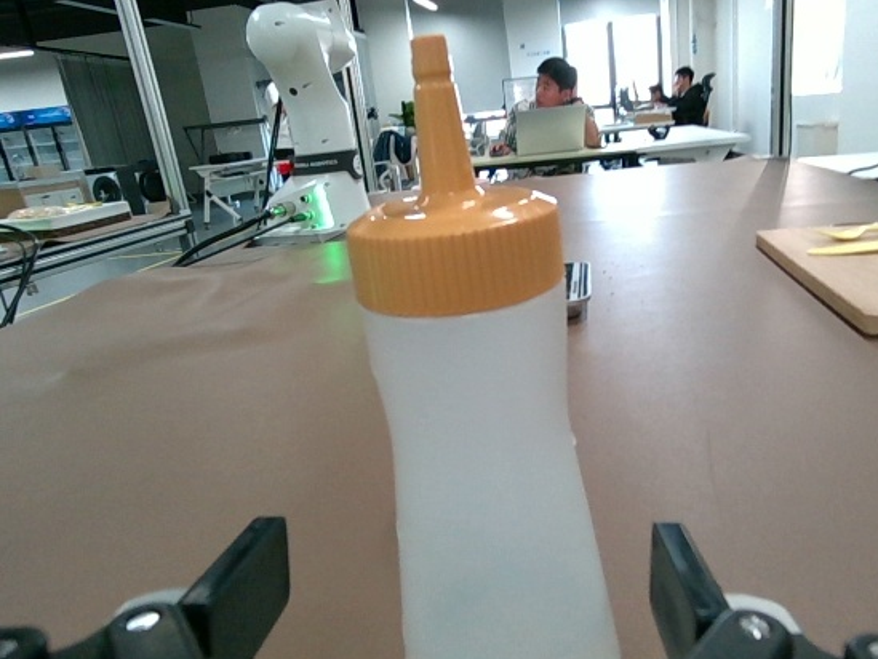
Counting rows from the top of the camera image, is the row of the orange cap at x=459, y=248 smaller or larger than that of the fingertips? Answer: Smaller.
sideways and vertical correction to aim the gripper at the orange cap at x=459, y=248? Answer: 0.1 cm to the left / 7.6 cm up.
